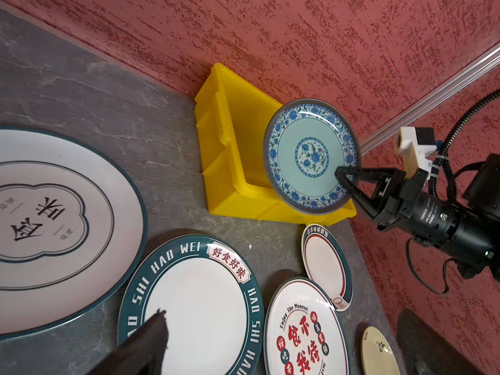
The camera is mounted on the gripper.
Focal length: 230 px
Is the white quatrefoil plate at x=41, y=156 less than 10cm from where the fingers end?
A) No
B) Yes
A)
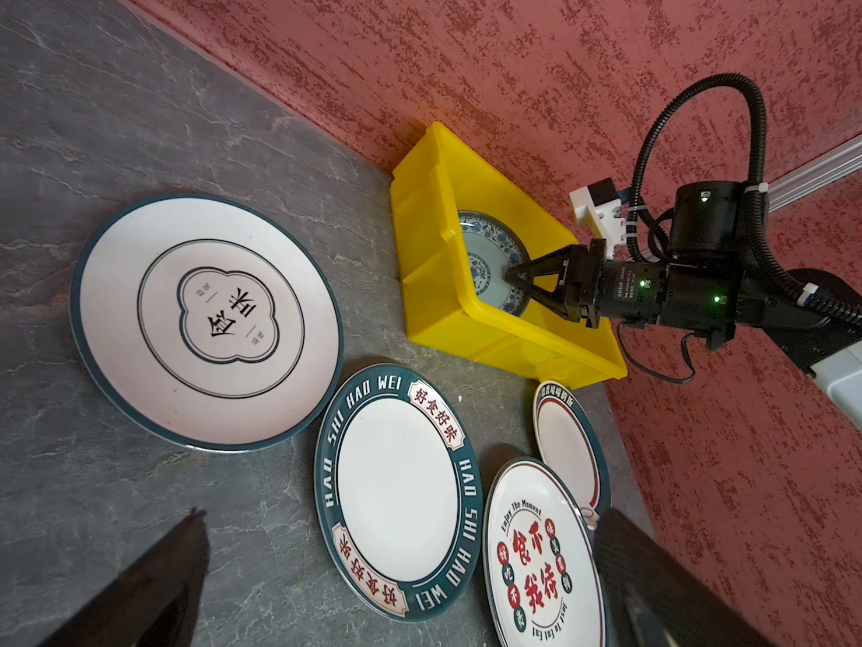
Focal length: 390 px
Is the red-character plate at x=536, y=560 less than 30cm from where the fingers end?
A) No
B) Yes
A)
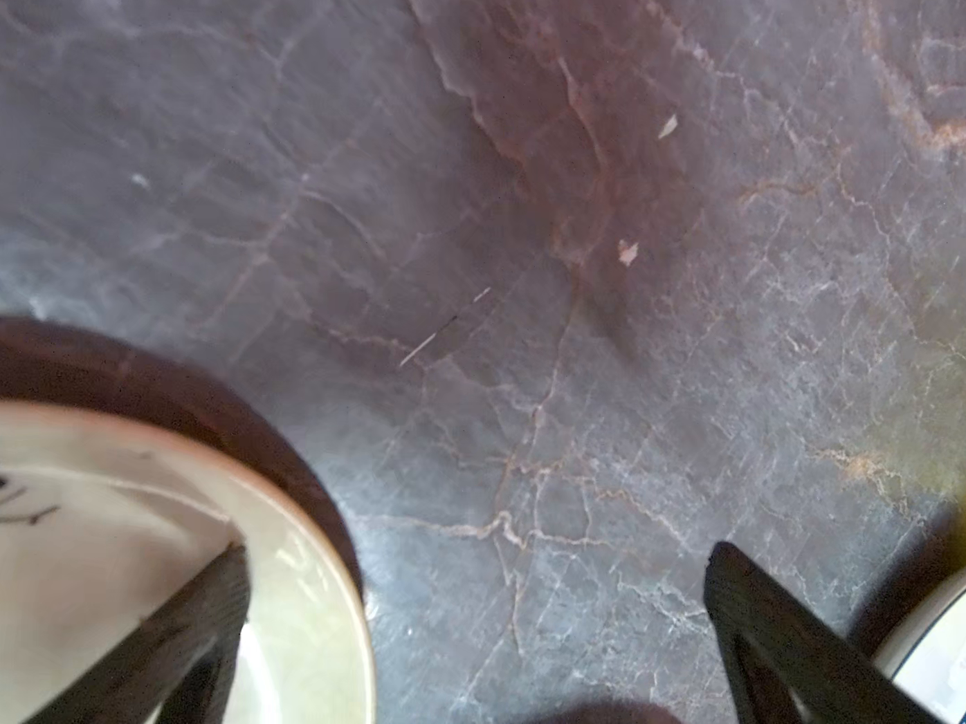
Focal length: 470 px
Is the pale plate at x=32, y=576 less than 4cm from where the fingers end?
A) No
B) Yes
A)
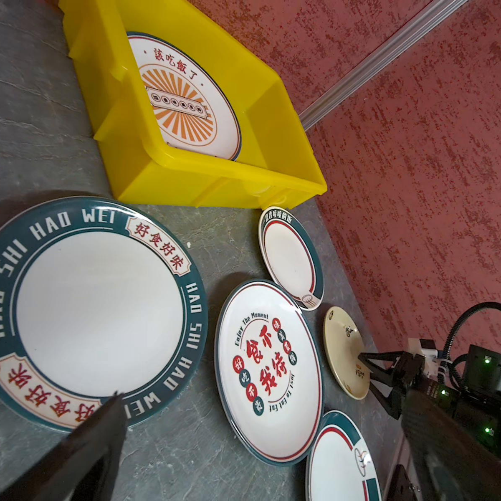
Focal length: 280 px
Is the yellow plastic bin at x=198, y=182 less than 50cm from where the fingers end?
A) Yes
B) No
A)
